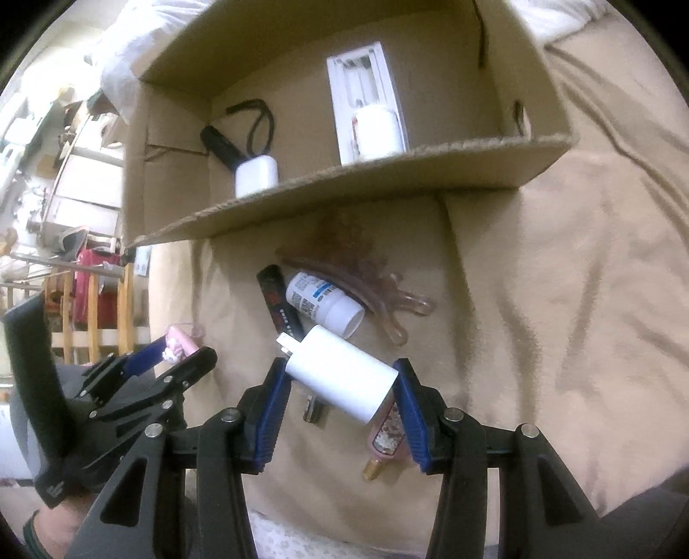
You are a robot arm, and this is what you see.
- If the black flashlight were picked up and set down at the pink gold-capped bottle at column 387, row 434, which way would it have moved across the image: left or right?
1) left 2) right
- 2
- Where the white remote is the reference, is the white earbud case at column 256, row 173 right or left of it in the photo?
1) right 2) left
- 2
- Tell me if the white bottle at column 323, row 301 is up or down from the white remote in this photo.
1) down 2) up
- 1
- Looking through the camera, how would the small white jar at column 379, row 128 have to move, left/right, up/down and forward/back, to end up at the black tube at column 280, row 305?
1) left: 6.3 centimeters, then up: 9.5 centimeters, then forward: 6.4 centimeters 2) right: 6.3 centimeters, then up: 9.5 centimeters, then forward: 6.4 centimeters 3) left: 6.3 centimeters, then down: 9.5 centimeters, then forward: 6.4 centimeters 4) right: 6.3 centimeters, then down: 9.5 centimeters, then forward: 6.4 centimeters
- 3
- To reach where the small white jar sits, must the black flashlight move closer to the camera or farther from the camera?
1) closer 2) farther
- 1
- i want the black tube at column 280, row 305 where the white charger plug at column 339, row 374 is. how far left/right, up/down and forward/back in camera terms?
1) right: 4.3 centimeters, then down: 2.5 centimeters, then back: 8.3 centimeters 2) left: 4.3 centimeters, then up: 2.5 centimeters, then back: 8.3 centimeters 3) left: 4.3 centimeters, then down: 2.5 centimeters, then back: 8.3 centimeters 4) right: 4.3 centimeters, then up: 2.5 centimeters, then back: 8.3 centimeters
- 1
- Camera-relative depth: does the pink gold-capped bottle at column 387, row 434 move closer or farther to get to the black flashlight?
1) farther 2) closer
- 1
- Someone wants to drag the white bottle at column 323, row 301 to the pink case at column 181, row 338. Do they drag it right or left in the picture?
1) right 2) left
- 2
